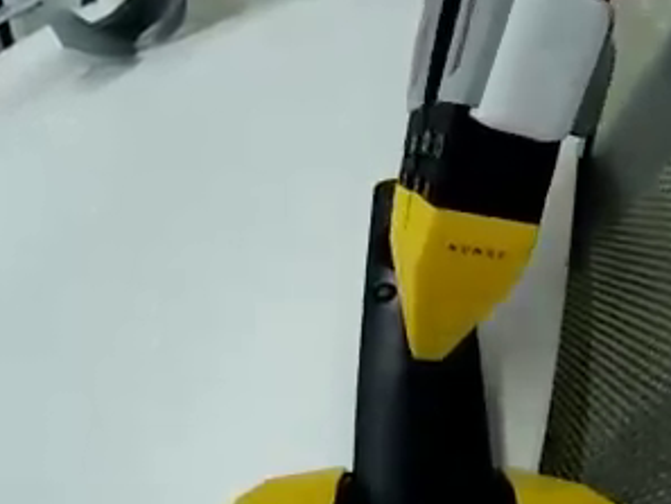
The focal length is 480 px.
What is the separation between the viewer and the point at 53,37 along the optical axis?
0.73 meters

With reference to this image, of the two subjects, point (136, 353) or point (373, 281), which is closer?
point (373, 281)

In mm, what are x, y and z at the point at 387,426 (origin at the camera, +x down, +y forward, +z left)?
(46, 119, -12)

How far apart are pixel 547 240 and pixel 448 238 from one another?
108 millimetres

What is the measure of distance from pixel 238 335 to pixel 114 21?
1.613 feet

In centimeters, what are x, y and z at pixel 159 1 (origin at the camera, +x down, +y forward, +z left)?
(-29.2, 49.4, 22.7)

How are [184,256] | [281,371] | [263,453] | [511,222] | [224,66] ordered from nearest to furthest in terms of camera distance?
[511,222] → [263,453] → [281,371] → [184,256] → [224,66]

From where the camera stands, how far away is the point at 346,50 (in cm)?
38.5

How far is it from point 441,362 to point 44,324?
0.19 meters

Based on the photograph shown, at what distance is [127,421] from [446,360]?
119 mm

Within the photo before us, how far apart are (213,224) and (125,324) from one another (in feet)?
0.22

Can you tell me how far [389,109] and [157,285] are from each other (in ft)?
0.59

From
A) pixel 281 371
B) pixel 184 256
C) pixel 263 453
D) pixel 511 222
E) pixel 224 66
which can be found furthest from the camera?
pixel 224 66

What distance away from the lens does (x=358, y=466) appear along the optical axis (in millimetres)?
117

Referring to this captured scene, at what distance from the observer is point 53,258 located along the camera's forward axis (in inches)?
9.32

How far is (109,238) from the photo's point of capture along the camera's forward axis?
0.789ft

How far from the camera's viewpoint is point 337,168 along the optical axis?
0.25 meters

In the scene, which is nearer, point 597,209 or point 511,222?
point 511,222

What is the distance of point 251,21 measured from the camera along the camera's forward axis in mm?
499

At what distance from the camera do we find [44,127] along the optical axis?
0.38 metres

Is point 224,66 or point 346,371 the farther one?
point 224,66

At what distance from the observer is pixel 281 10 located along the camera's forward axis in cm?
52.3

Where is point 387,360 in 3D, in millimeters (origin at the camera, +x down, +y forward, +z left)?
(30, 130, -14)
